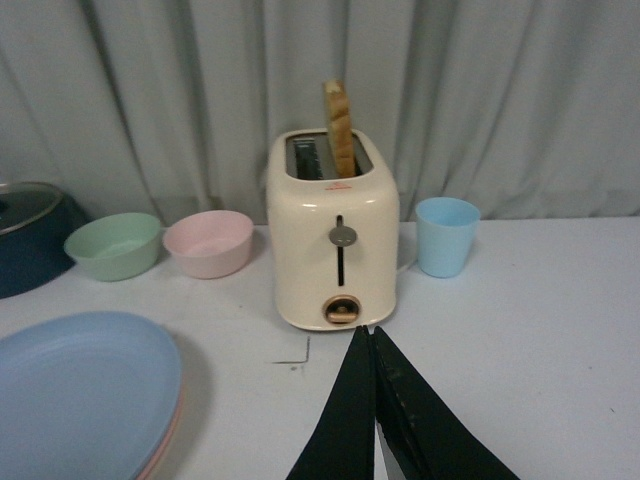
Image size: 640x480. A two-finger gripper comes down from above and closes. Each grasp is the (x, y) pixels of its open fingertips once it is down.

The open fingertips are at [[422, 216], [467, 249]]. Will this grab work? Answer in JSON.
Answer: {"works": false, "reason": "blocked"}

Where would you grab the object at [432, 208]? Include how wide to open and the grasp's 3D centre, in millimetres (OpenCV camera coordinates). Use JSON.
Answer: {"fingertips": [[408, 225], [480, 236]], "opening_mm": 90, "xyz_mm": [158, -18, 509]}

